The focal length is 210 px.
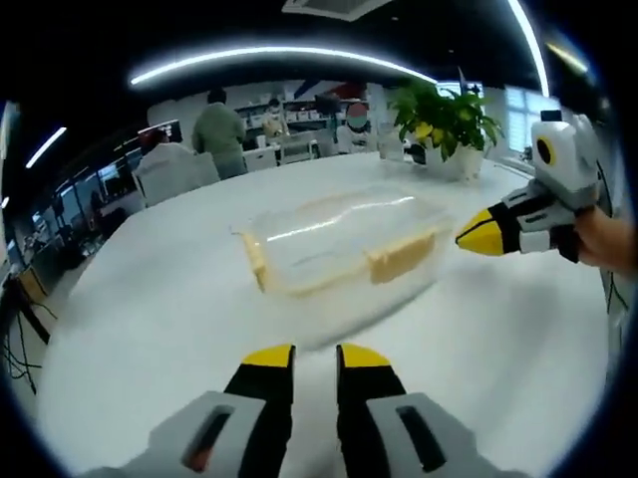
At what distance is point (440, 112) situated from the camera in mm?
413

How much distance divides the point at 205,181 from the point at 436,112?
1208 mm

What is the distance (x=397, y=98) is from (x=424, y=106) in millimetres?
97

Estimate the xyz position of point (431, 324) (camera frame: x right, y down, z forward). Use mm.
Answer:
(99, 66, 152)

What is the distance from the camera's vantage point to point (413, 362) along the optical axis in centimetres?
12.7

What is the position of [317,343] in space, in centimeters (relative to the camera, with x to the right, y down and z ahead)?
(0.1, 7.7, 15.6)

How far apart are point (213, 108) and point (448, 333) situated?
2.513 meters

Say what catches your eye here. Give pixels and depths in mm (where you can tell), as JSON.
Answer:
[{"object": "white counter", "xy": [179, 299], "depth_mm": 212}, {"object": "clear container", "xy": [343, 247]}]

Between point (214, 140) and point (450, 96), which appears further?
point (214, 140)

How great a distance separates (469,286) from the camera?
0.182 m

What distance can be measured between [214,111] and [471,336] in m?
2.516

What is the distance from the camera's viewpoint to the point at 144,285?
0.779 feet

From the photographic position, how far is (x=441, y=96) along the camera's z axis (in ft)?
1.285

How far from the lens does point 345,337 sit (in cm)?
15.9

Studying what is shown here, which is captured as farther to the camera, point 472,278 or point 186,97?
point 186,97

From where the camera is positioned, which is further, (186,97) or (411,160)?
(186,97)

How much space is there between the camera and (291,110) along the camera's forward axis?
493.0 centimetres

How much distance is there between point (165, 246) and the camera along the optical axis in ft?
1.121
